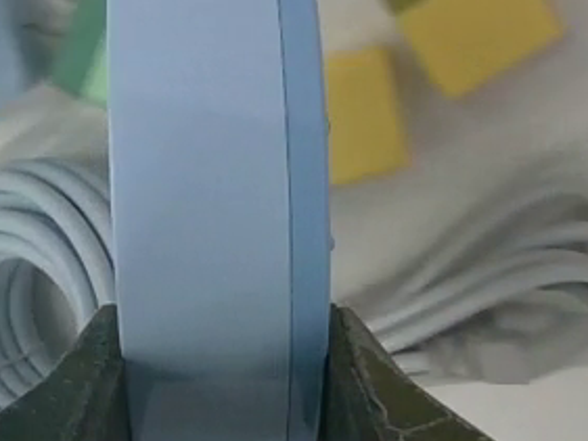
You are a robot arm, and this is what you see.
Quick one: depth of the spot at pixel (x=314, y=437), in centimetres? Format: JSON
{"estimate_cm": 9.0}
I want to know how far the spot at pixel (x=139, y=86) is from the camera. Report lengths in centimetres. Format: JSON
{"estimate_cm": 11.5}
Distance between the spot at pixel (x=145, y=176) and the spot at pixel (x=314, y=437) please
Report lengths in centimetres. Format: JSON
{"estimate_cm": 4.3}
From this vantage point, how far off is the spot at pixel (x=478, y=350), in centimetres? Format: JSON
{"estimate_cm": 29.2}
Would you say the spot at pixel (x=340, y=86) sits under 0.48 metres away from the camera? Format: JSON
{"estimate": true}
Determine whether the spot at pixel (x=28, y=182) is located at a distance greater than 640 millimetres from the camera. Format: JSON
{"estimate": false}
